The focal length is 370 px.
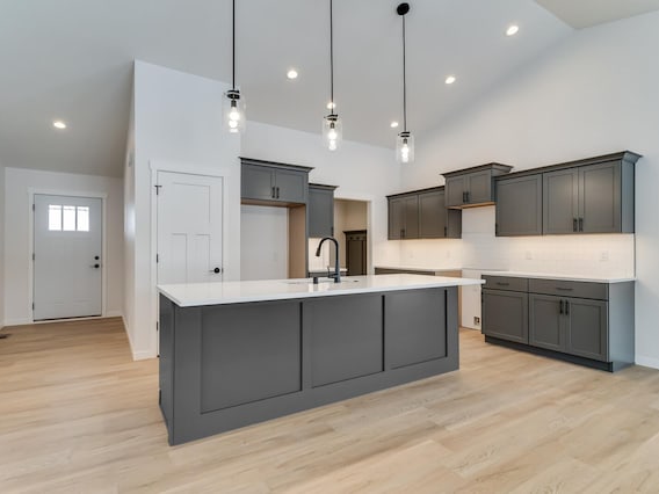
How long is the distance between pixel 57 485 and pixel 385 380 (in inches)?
90.1

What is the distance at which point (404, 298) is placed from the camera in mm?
3322

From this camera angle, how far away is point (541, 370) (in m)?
3.74

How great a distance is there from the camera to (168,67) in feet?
13.7

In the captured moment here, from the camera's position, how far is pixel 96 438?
2417mm

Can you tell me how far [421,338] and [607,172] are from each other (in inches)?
107

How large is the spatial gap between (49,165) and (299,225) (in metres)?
4.22

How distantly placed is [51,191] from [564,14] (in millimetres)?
7793

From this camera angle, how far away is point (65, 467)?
210cm

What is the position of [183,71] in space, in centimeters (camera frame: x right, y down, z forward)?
(-167, -202, 426)

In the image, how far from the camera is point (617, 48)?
4.11 metres

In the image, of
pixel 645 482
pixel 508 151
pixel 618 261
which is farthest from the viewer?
pixel 508 151

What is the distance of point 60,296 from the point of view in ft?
20.9

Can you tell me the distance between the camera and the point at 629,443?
232 centimetres

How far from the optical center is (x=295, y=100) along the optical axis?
5.13 meters

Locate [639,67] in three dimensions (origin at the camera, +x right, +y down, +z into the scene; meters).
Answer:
(3.35, -1.93, 3.95)

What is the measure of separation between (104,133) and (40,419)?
162 inches

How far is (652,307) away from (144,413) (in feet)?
16.2

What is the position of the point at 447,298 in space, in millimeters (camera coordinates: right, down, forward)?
(1153, 505, 3606)

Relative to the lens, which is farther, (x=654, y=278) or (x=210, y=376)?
(x=654, y=278)

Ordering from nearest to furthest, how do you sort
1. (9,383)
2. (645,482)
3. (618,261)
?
(645,482) → (9,383) → (618,261)

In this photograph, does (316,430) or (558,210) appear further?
(558,210)
